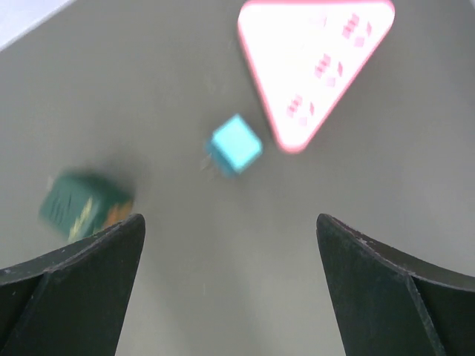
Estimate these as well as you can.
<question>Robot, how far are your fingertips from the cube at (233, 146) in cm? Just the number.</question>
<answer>13.2</answer>
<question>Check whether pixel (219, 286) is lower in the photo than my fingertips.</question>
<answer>yes</answer>
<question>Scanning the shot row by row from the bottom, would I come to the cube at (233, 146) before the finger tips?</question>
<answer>no</answer>
